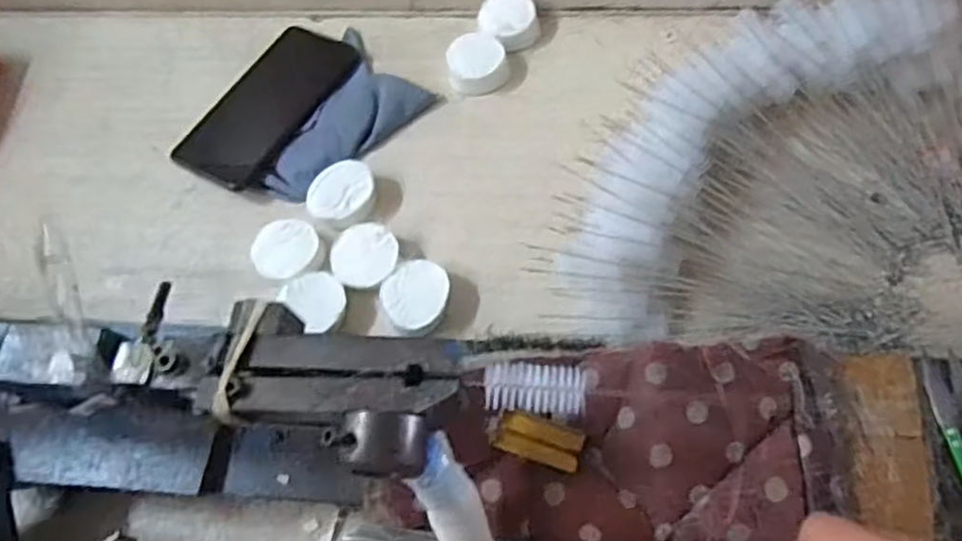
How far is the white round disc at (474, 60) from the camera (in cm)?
56.5
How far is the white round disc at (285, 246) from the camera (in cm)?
49.5
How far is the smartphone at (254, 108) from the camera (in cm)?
55.9
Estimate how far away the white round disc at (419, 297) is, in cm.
47.2
